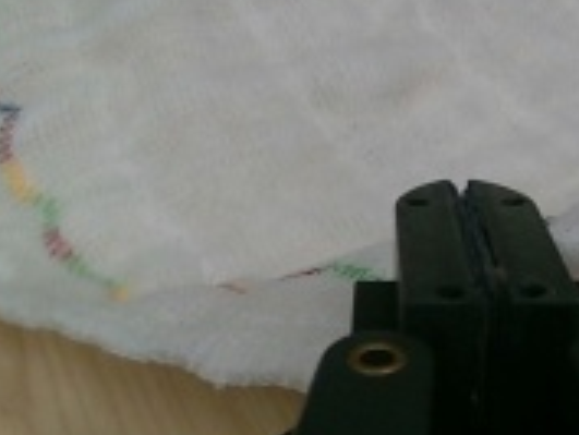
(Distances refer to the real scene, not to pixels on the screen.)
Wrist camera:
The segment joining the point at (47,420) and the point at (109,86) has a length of 86 millimeters.
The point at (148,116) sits 192 millimeters from the camera.
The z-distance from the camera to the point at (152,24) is 207 millimeters.
